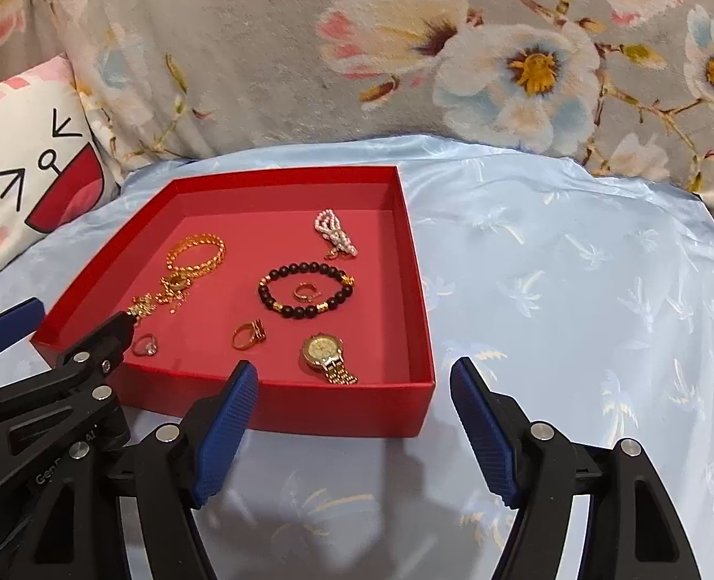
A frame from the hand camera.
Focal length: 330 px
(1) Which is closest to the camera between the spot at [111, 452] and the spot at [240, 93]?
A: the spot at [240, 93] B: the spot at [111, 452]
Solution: B
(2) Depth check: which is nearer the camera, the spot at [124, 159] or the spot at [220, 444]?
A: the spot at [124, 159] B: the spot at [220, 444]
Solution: B
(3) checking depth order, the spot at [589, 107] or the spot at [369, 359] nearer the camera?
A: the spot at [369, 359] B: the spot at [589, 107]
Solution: A
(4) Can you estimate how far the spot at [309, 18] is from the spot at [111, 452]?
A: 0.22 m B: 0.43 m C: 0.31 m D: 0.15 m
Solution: B
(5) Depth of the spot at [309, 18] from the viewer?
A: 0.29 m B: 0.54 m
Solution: A
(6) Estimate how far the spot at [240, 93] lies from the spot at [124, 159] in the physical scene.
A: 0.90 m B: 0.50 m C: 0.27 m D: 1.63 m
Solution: C
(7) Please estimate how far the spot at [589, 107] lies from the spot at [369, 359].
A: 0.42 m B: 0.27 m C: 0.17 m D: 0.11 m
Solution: A
